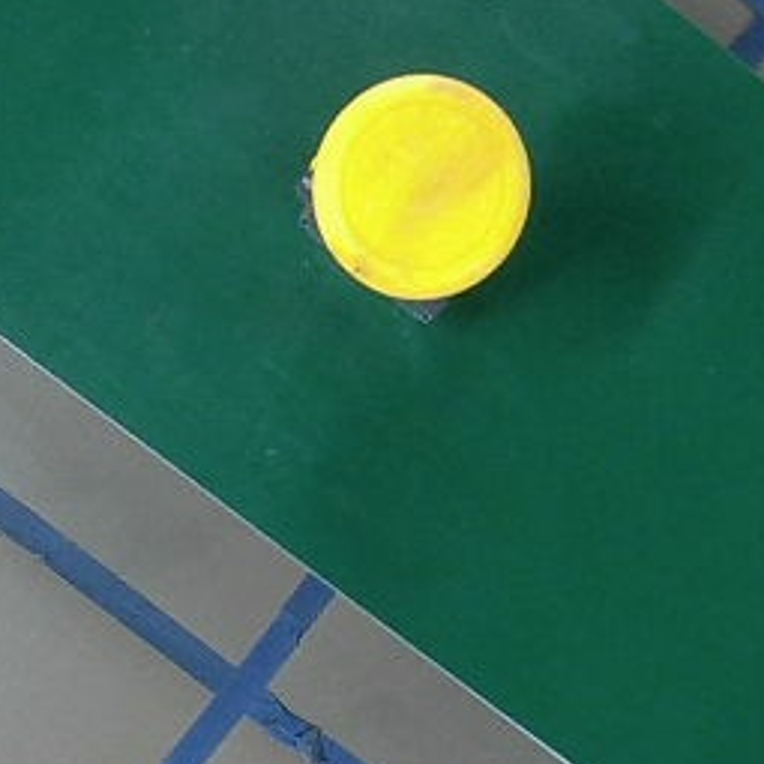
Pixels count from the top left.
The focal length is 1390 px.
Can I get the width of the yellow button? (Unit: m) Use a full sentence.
From the image, the width of the yellow button is estimated at 0.044 meters.

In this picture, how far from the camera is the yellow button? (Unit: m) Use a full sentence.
The depth of the yellow button is 0.278 meters.

